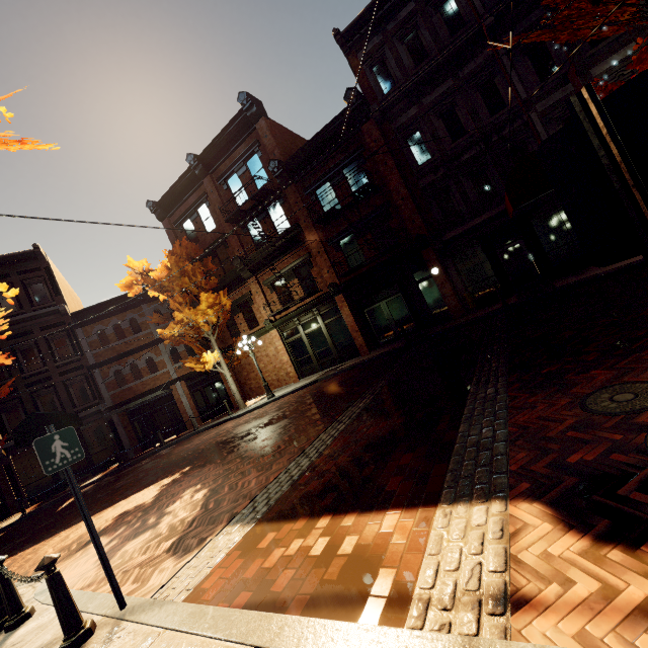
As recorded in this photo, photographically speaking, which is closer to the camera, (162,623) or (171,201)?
(162,623)

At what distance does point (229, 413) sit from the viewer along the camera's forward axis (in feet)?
58.2

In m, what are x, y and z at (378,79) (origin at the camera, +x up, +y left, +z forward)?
(11.44, -2.54, 15.16)

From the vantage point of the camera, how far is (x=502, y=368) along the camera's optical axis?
593 centimetres

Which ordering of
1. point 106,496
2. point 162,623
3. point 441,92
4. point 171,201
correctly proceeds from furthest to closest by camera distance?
point 171,201
point 441,92
point 106,496
point 162,623

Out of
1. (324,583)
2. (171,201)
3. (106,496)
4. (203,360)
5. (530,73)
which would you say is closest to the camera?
(324,583)

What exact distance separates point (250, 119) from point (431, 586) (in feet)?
68.0

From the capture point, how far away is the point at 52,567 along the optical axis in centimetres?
318

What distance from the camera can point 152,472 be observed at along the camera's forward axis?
12133 mm

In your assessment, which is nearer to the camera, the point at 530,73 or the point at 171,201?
the point at 530,73

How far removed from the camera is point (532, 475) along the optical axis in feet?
9.31

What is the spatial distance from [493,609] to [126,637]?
124 inches

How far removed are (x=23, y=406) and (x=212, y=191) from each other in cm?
1665

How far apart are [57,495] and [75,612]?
1998 cm

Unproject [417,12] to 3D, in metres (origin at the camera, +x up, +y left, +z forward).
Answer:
(13.31, -4.00, 13.85)

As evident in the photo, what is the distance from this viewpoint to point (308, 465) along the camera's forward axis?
5.49 meters

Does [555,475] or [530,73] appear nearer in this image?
[555,475]

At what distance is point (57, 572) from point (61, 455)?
3.59 feet

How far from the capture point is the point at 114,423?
19984mm

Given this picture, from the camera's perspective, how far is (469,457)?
139 inches

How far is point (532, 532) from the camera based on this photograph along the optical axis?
2277 mm

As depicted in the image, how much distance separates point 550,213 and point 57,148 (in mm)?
15289

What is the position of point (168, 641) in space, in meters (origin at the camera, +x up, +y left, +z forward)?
(-2.55, 1.25, 2.61)
